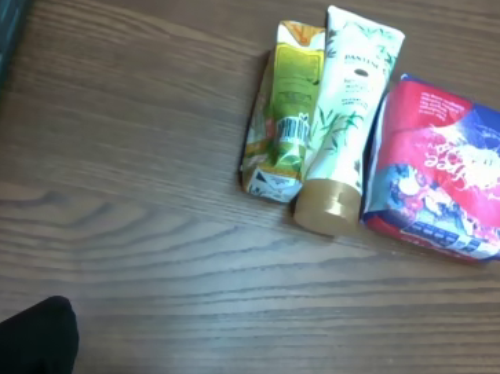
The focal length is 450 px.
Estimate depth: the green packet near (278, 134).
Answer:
31.1 centimetres.
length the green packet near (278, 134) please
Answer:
14.0 centimetres.
